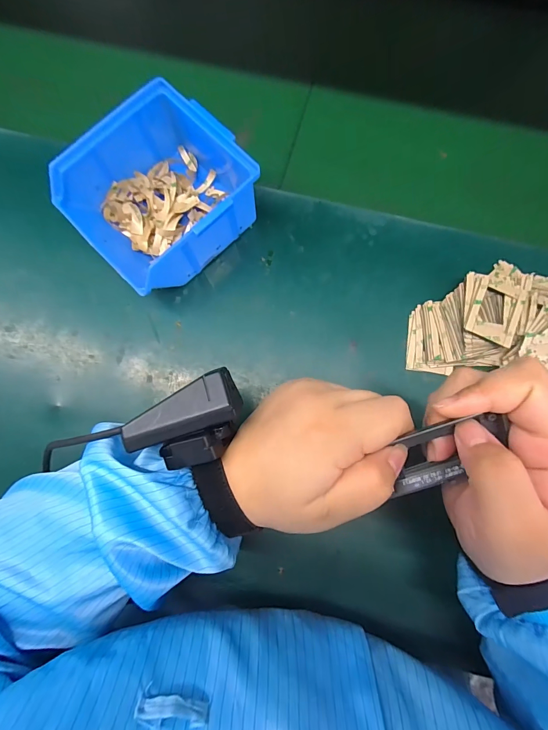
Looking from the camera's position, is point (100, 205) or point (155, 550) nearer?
point (155, 550)

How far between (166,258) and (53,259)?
0.468ft

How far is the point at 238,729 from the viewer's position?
0.160 metres

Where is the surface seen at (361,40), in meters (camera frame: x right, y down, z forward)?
(0.119, -0.441, 0.460)

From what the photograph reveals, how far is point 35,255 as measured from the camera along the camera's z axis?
1.049ft

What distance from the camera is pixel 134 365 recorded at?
0.300 metres

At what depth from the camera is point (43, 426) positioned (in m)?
0.290

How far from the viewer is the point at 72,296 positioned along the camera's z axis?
315mm

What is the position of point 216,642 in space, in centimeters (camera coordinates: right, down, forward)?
(-3.2, 15.7, 19.2)

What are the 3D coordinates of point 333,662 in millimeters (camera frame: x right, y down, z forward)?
(35, 174, 197)

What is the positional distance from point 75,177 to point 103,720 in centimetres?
34.5

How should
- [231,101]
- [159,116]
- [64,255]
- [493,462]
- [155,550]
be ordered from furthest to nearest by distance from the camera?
[231,101] → [64,255] → [159,116] → [155,550] → [493,462]

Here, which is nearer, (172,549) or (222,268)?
(172,549)

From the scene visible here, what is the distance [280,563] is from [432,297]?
258 millimetres

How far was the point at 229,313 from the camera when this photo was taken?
30.8 cm

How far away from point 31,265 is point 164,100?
0.191 meters

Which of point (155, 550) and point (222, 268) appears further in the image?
point (222, 268)

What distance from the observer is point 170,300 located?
30.9cm

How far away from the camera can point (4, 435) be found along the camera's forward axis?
0.288 metres

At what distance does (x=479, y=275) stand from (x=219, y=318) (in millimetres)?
227

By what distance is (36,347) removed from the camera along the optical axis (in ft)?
0.988

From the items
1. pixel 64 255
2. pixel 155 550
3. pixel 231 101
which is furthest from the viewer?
pixel 231 101

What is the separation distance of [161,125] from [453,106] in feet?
1.329
